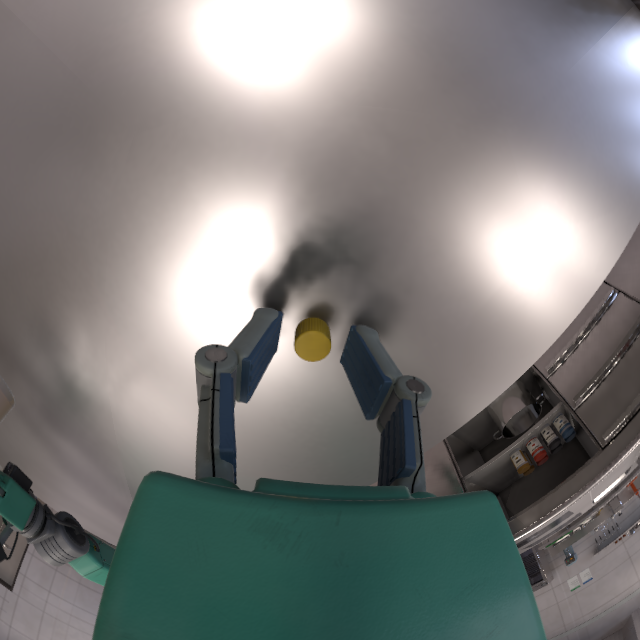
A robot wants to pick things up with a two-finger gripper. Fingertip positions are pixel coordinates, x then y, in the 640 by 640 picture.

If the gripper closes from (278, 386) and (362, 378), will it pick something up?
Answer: No

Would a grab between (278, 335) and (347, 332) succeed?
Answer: Yes

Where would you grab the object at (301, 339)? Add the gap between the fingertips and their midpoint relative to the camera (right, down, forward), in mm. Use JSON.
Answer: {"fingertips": [[274, 335], [350, 334]], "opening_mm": 39, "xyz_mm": [-4, 7, 138]}

